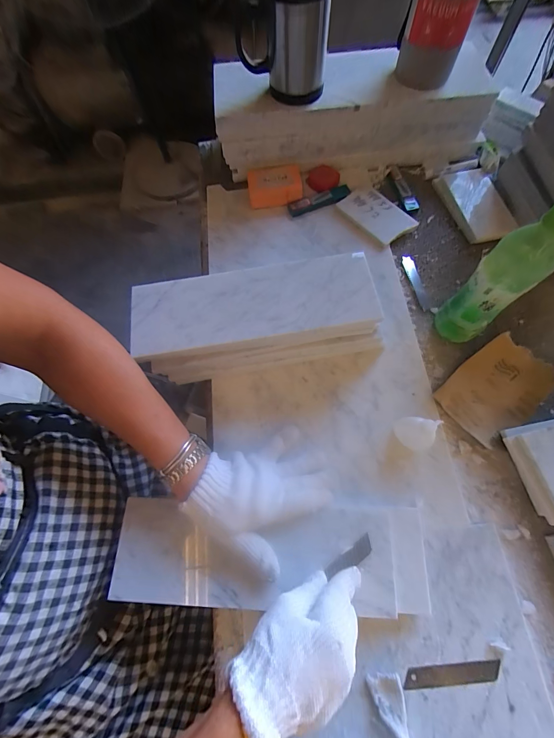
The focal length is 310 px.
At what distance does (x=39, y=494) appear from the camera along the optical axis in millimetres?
323

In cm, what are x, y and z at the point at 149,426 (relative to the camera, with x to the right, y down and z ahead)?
(-12.9, 5.9, 31.7)

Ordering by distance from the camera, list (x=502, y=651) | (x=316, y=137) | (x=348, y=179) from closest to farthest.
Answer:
(x=502, y=651)
(x=316, y=137)
(x=348, y=179)

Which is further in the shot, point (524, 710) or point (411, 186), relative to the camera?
point (411, 186)

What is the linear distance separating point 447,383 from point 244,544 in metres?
0.327

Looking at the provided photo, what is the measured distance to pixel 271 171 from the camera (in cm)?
53.1

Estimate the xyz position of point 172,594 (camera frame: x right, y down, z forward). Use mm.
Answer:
(-110, 238, 328)

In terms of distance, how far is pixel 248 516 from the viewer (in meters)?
0.330

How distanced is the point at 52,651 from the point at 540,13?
1762 mm

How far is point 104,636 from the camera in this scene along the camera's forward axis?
35.4 centimetres

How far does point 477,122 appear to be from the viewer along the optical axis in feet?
1.633

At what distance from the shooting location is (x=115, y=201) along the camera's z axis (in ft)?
5.461

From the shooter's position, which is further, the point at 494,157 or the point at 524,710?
the point at 494,157

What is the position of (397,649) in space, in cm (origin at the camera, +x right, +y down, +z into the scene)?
(12.7, 29.6, 32.9)

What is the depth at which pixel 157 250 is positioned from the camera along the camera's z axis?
1597mm

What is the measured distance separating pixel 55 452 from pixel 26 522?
0.244ft

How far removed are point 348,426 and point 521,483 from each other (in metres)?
0.219

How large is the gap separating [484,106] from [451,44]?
0.323 feet

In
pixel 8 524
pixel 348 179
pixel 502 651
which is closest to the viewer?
pixel 8 524

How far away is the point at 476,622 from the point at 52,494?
18.55 inches

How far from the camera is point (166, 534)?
35.4cm

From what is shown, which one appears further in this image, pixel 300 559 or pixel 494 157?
pixel 494 157

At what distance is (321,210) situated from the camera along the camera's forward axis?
0.528 metres
